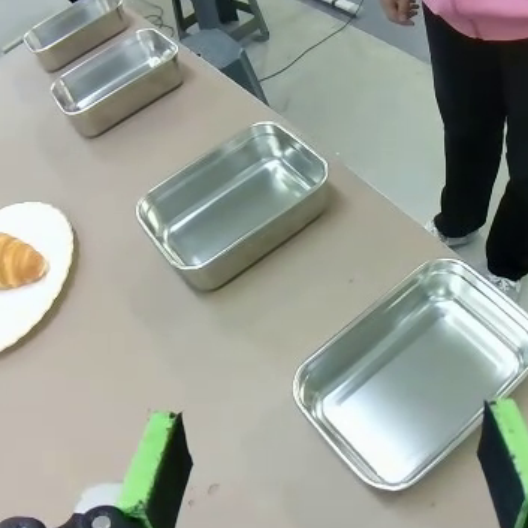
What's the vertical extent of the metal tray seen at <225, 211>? approx. 5.4 centimeters
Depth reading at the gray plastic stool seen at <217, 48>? approx. 158.1 centimeters
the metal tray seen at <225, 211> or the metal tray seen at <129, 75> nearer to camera the metal tray seen at <225, 211>
